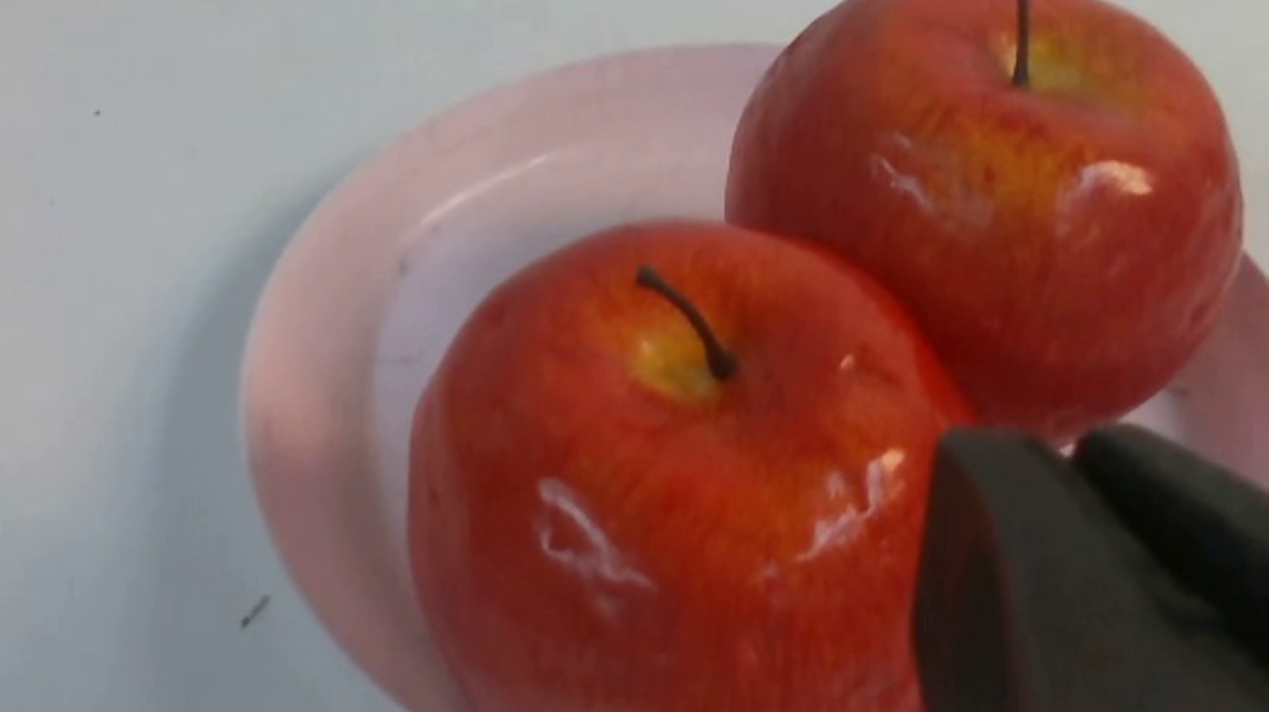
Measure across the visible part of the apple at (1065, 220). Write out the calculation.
Physical size ≈ 7.6 cm
Opposite edges: (812, 22), (1208, 333)
Size in the image = √((1208 - 812)² + (333 - 22)²) = 504 px
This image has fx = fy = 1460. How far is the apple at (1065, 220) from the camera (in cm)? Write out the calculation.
Distance = focal length · physical size / size in the image = 1460 · 7.6 / 504 = 22.0 cm
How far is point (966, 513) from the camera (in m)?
0.101
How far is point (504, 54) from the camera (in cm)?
36.1
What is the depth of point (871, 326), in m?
0.189
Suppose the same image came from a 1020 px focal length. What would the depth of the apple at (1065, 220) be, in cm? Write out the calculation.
Distance = focal length · physical size / size in the image = 1020 · 7.6 / 504 = 15.4 cm
